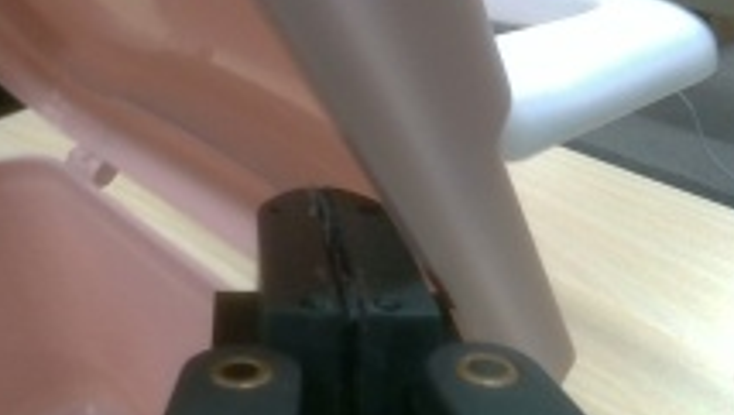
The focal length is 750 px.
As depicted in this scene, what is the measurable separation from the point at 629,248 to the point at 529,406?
0.372m

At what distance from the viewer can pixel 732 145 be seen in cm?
172.0

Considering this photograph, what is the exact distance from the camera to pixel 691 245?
1.385 ft

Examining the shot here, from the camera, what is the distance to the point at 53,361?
302 millimetres

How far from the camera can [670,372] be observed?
1.143 feet

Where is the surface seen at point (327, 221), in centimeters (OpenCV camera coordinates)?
(-0.6, 0.2, 10.9)

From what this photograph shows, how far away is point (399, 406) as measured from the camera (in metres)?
0.081

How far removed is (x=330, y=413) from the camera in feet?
0.262

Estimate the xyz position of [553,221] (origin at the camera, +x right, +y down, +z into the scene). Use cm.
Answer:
(10.2, 0.7, 44.0)

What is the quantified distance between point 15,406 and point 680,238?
346 millimetres

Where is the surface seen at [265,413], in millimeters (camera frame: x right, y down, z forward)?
(-9, 18, 64)

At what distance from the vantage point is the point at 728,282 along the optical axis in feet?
1.305

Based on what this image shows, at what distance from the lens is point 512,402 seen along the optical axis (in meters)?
0.069

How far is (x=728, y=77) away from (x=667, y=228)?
5.705 feet

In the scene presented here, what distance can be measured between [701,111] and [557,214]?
5.129 ft

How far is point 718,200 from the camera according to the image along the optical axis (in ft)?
5.131

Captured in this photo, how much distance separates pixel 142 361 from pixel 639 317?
23.3cm

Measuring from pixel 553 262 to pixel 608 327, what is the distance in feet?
0.166
